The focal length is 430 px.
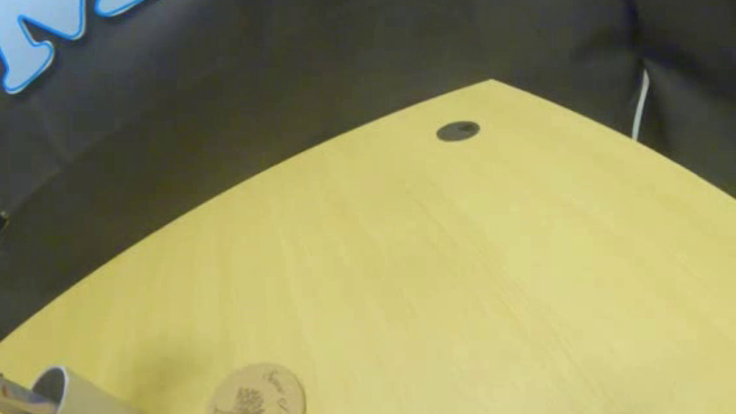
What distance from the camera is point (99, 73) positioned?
1.512 ft

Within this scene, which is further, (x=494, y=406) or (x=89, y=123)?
(x=89, y=123)

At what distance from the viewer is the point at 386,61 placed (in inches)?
23.21

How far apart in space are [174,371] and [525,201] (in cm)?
37.2

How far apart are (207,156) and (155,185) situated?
0.092 metres

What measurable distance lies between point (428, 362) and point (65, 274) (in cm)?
65.4

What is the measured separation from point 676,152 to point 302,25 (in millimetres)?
634

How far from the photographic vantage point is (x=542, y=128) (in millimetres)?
480

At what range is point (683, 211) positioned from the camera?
300 mm

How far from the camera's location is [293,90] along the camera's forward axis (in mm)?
579

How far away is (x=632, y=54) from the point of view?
24.05 inches

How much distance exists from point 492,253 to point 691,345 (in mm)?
174

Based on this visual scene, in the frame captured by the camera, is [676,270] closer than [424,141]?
Yes

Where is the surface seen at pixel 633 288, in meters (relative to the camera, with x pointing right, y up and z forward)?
(0.188, -0.053, 0.258)

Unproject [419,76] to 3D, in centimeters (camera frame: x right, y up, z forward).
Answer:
(7.1, 22.6, 61.3)

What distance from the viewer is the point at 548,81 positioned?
641mm

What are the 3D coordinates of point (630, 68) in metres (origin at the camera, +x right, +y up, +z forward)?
(0.439, 0.318, 0.629)

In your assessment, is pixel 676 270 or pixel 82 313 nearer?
pixel 676 270

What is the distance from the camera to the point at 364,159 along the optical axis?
54.8cm

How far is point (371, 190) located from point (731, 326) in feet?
1.233

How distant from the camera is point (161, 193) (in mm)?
599
